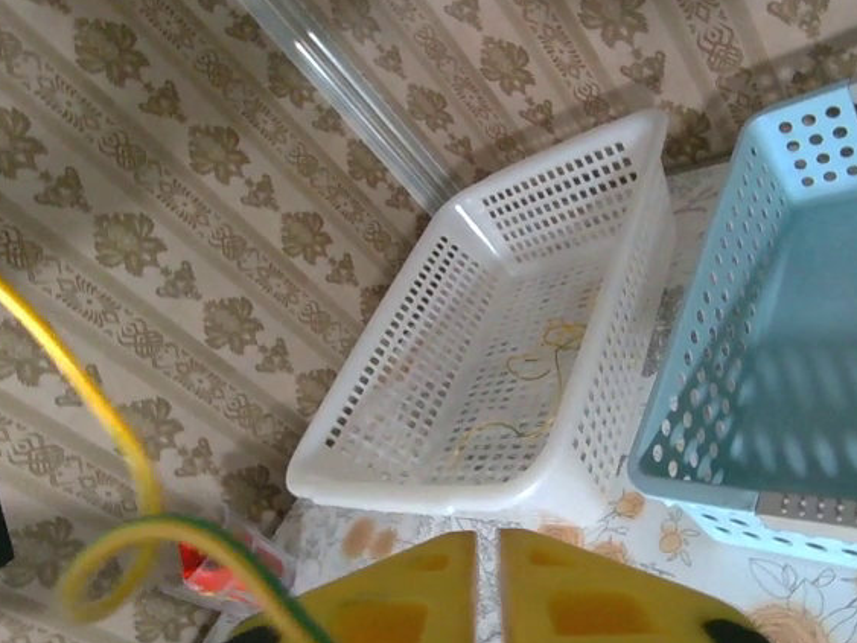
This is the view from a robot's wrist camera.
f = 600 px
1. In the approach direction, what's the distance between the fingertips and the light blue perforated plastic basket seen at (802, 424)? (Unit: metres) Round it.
0.21 m
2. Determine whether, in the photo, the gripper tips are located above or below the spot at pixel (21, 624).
above
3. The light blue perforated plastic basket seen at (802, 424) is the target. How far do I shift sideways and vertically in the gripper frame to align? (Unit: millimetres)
right 181 mm / down 114 mm
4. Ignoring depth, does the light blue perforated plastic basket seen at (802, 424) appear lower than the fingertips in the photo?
no
